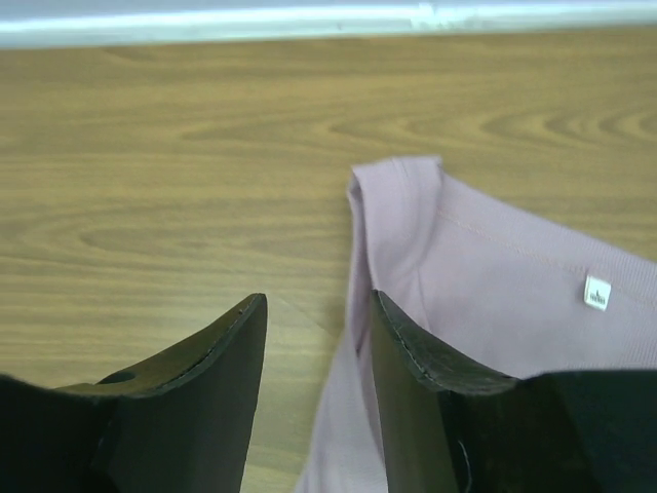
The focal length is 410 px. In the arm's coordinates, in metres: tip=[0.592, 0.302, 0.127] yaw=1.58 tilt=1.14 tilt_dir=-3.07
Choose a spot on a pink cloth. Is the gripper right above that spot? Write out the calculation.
Pink cloth: at (487, 274)
Where the gripper would land: (340, 322)
Error right in the image: about 0.080 m
Error up in the image: about 0.023 m
Image right, in the arm's axes = (cos(yaw), sin(yaw)) = (cos(1.58), sin(1.58)) = (-0.009, 1.000)
Image up, in the arm's axes = (-sin(yaw), cos(yaw)) = (-1.000, -0.009)
Move = error right * image right + error up * image up = 0.080 * (-0.009, 1.000) + 0.023 * (-1.000, -0.009) = (-0.024, 0.080) m
New position = tip + move = (0.592, 0.302) + (-0.024, 0.080) = (0.568, 0.382) m
Length of the move = sqrt((-0.024)^2 + 0.080^2) = 0.084 m
Lined up (within 0.02 m)? 0.084 >= 0.02, so no
